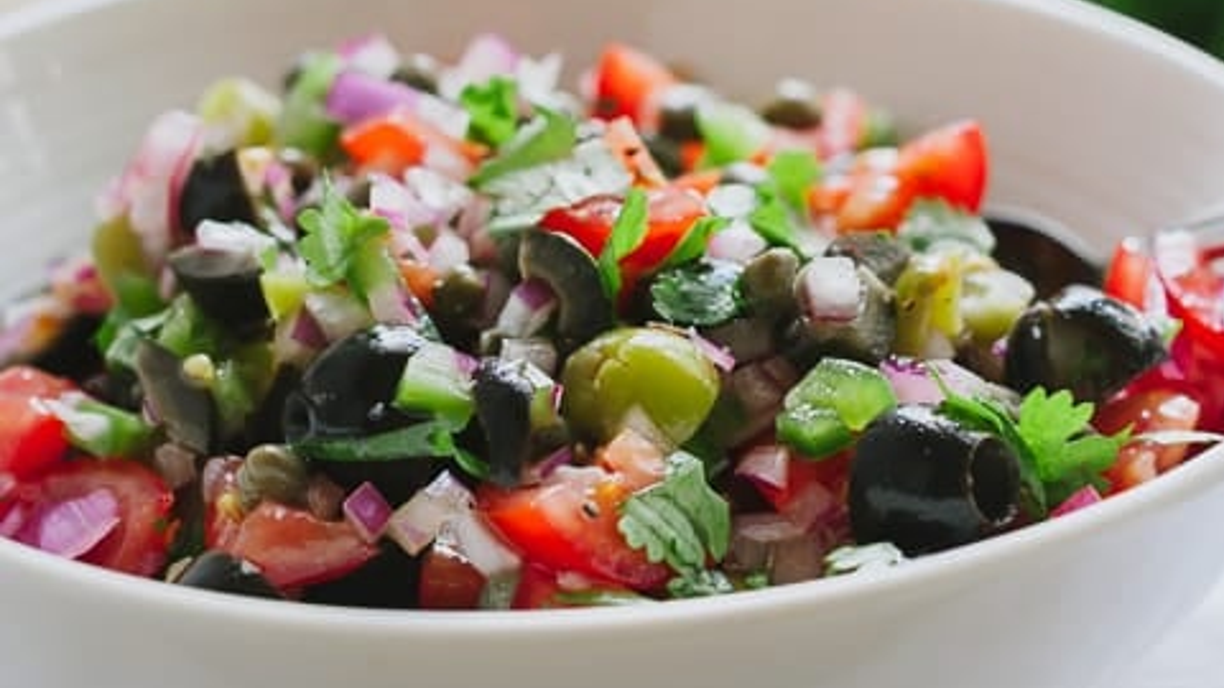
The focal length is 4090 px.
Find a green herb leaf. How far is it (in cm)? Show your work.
Position in the image: (1046, 442)
Edges: (949, 396), (1105, 472)
Apparent size = √((1105 − 949)² + (472 − 396)²) = 174 px
Physical size ≈ 2.1 cm
Depth = focal length × physical size / apparent size = 4090 × 2.1 / 174 = 49.4 cm
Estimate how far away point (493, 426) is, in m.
0.487
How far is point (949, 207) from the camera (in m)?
0.554
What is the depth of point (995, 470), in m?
0.486
